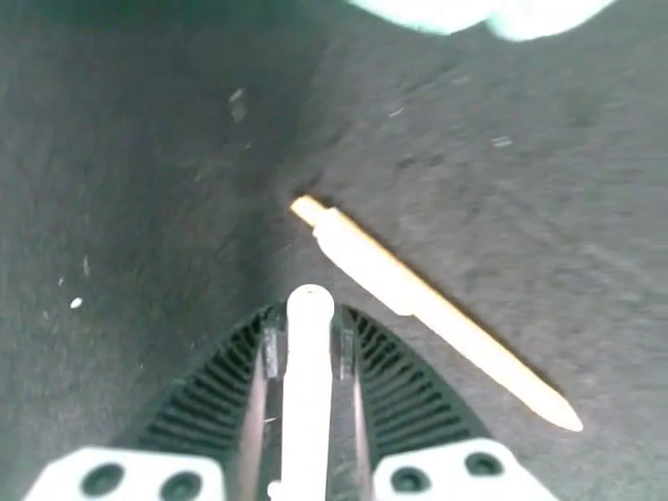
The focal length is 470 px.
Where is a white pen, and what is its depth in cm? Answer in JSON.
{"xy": [310, 397], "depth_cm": 13.3}
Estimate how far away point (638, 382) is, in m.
0.195
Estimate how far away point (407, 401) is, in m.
0.097
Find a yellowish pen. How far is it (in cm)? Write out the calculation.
Location: (428, 303)
Edge pixels: (293, 200), (570, 430)
Size in the image = sqrt((570 - 293)^2 + (430 - 200)^2) = 360 px
Real size ≈ 15.0 cm
Depth = focal length * real size / size in the image = 470 * 15.0 / 360 = 19.6 cm
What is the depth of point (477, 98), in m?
0.171
